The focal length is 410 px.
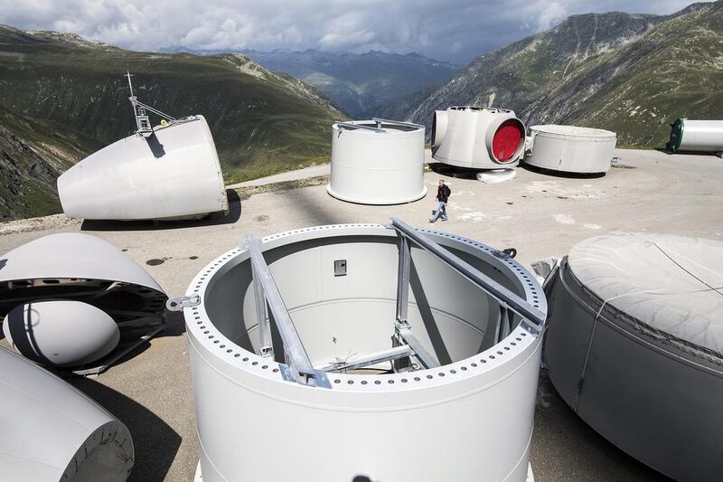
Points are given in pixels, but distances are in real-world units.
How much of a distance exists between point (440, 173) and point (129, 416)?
18.4m

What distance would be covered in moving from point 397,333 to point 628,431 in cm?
335

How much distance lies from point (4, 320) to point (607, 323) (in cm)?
921

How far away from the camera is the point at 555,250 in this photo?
40.4 feet

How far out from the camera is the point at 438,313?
639cm

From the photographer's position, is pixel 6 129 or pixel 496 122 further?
pixel 6 129

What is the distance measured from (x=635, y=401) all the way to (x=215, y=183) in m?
11.8

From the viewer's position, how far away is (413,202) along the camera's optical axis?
16.8 metres

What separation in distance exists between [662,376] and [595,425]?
1.41m

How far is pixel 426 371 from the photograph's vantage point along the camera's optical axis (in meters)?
3.00

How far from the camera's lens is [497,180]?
19.9m

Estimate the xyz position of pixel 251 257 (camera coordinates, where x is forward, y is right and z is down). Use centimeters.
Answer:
(492, -131, 19)

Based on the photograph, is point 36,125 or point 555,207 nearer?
point 555,207

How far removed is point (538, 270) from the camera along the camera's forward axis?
344 inches

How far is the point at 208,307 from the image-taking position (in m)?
4.57

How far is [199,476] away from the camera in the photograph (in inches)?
188

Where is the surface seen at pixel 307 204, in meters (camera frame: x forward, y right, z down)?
(16.56, -2.16, -1.45)

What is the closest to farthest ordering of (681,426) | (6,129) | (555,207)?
(681,426)
(555,207)
(6,129)

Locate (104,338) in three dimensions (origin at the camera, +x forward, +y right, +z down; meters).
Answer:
(6.94, -4.33, 1.65)

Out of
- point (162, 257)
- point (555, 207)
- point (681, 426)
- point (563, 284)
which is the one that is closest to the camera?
point (681, 426)

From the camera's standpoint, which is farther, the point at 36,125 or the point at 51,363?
the point at 36,125

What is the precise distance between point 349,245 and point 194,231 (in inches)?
350

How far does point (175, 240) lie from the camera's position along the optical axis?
507 inches
